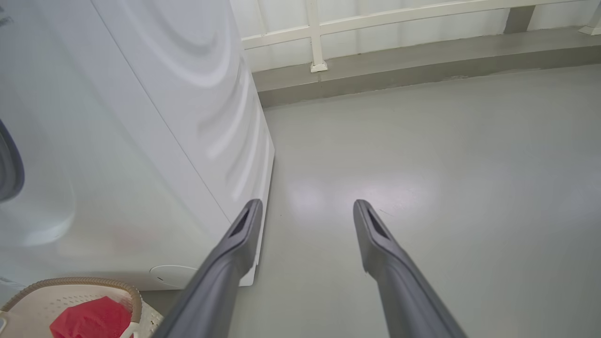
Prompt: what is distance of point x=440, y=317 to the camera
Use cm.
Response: 5.2 centimeters

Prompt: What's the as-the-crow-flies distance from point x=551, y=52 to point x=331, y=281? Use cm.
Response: 109.1 centimeters

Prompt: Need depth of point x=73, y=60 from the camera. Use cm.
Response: 15.1 centimeters

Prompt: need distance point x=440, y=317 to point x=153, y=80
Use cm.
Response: 27.5 centimeters

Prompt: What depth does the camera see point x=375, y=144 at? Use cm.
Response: 67.1 centimeters

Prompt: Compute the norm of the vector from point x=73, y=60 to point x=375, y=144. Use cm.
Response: 64.4 centimeters

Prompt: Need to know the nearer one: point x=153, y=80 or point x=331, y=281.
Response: point x=153, y=80

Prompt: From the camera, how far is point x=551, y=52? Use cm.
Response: 75.7 centimeters

